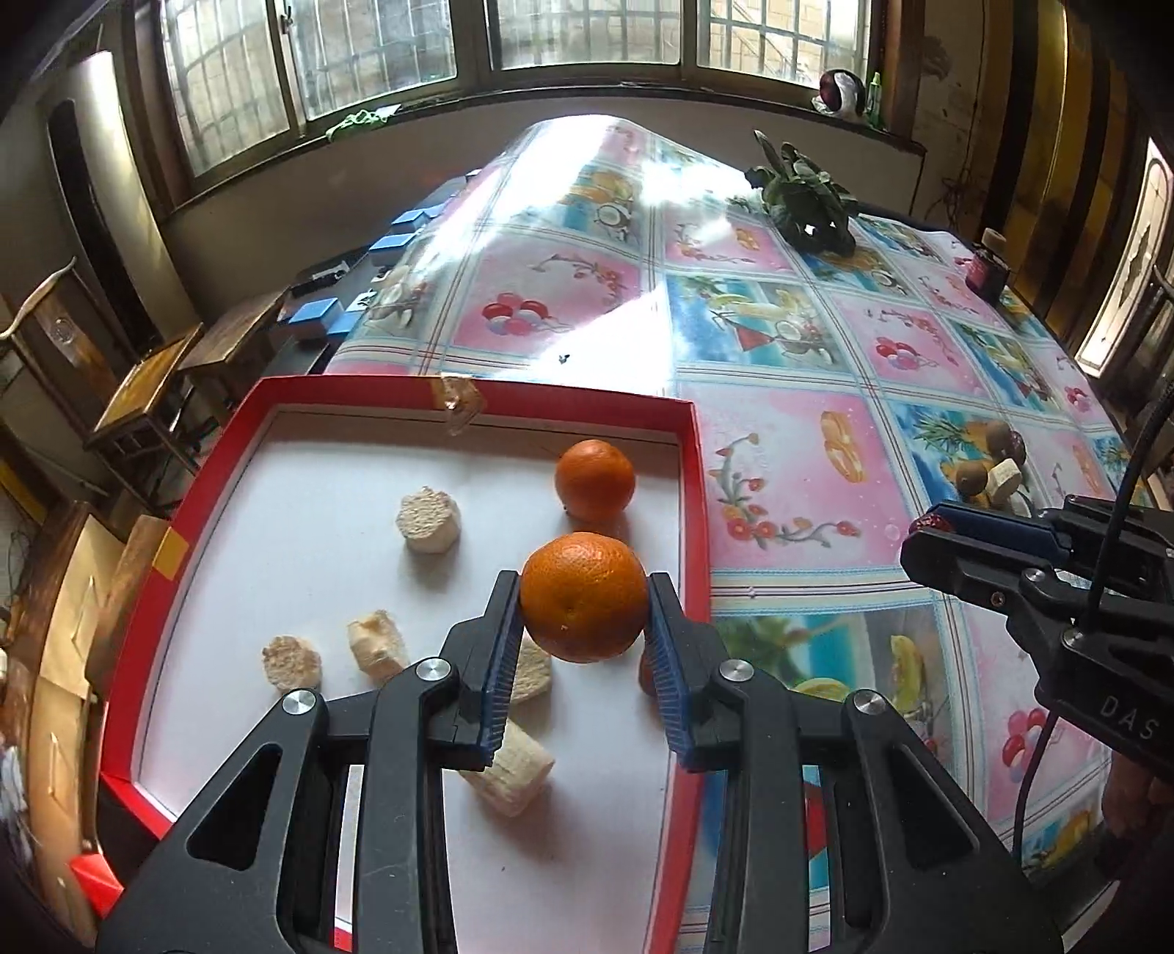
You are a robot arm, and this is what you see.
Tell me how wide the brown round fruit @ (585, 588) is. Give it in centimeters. approximately 3.2 cm
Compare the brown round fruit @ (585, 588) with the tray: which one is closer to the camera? the brown round fruit
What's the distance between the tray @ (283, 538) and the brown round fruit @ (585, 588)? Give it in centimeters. approximately 17.8 cm
